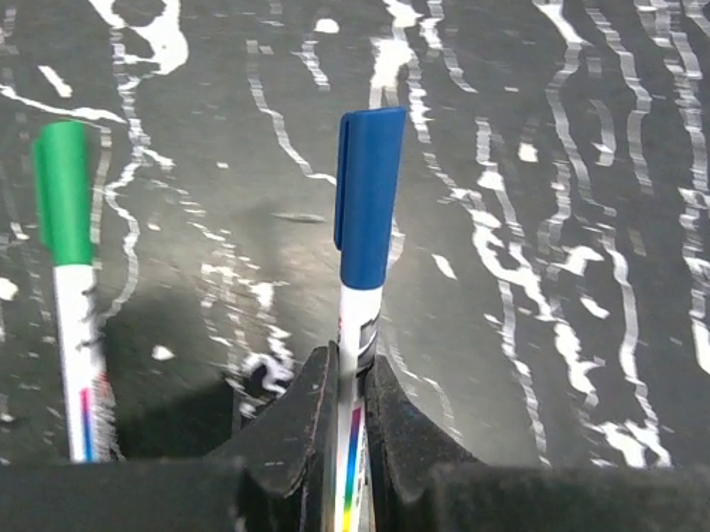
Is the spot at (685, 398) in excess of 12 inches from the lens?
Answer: Nope.
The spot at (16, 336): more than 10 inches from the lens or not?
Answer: Nope.
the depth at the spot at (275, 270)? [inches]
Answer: 7.3 inches.
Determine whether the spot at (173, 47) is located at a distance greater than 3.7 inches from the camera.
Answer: Yep.
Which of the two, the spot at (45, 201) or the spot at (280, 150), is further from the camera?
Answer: The spot at (280, 150).
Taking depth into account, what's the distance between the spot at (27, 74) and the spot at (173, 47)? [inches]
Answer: 1.7 inches.
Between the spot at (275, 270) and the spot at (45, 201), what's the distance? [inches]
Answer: 2.8 inches.
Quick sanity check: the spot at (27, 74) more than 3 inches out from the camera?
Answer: Yep.
